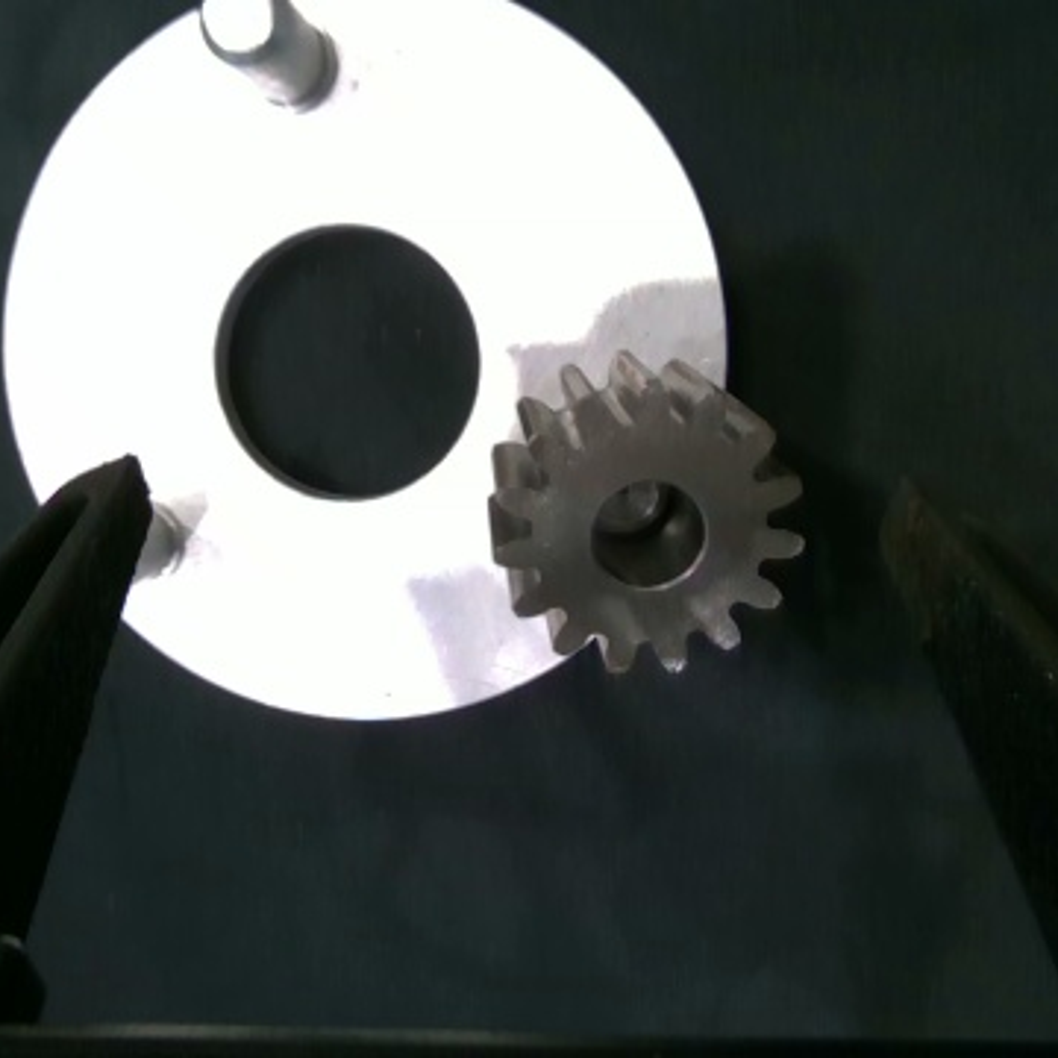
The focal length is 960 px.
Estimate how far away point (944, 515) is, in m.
0.110
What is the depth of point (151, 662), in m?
0.197
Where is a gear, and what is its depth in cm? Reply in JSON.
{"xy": [645, 486], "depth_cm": 14.0}
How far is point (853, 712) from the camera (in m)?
0.179
